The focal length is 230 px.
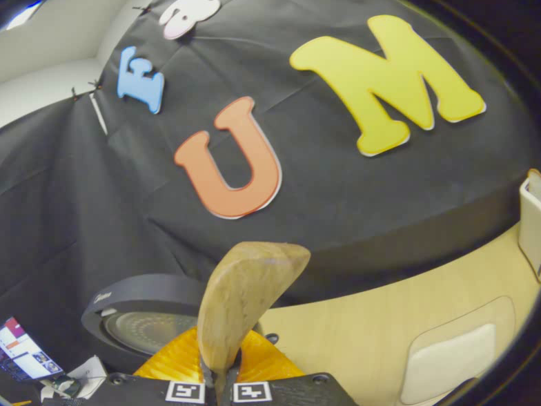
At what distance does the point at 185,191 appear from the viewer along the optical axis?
2.287 feet

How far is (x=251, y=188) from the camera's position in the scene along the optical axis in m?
0.595

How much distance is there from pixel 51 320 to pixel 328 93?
4.387 ft

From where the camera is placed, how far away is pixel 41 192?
628mm

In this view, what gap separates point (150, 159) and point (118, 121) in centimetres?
29.0

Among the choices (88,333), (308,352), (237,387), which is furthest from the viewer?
(88,333)

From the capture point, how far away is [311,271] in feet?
2.020

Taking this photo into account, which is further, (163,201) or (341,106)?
(163,201)

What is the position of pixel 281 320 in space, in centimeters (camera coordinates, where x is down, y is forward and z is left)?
(36.4, 55.7, -4.9)

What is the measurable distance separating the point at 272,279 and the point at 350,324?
1.551 ft

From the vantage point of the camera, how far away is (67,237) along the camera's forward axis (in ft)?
2.148

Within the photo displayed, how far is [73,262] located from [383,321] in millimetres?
1124

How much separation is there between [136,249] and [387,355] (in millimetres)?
877

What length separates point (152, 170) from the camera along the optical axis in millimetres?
723

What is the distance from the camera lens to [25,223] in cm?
58.8

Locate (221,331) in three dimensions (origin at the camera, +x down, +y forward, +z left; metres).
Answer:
(0.058, 0.076, 0.018)

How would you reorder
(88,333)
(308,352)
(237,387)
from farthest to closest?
(88,333), (308,352), (237,387)

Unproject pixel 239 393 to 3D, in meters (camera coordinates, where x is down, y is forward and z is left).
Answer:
(0.073, 0.051, 0.005)

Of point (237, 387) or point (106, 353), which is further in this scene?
point (106, 353)

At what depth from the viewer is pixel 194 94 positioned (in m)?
0.559

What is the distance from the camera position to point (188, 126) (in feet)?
2.001

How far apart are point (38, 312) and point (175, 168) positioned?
955 mm

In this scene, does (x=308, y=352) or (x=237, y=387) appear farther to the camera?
(x=308, y=352)
